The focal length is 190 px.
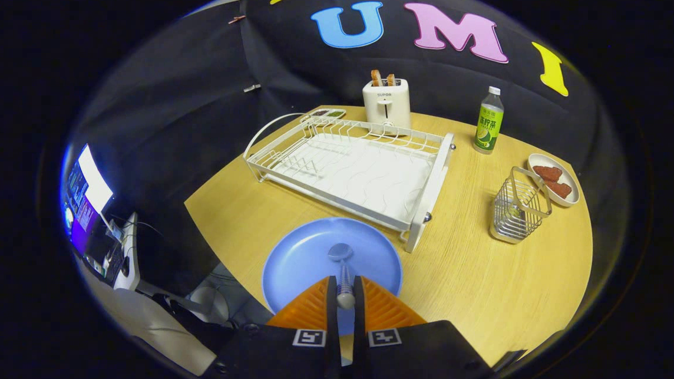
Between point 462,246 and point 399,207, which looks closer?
point 462,246

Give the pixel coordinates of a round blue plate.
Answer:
(313, 260)

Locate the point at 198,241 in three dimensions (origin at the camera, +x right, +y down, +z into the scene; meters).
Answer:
(-0.865, 0.347, 0.923)

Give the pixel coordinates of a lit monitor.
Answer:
(86, 200)

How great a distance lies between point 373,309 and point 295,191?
362mm

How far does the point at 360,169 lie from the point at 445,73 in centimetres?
56.6

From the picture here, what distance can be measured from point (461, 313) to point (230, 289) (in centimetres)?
133.3

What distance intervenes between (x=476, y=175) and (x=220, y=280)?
153.5cm

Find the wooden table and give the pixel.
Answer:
(466, 277)

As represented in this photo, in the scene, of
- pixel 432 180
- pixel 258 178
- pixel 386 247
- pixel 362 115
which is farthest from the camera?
pixel 362 115

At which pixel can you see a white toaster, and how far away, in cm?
(386, 102), 41.9 cm

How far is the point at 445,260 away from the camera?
23.3 centimetres

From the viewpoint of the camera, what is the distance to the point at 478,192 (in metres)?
0.314

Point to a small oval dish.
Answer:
(555, 180)

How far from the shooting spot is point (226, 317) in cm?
81.4

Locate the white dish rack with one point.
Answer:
[354, 168]

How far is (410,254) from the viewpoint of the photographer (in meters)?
0.259

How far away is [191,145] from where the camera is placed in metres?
0.749

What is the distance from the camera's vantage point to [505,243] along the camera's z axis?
217mm

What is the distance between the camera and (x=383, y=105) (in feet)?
1.430

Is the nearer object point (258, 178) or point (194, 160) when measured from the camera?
point (258, 178)

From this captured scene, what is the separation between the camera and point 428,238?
0.892ft

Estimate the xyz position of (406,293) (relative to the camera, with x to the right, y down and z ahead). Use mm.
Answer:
(93, 159, 212)
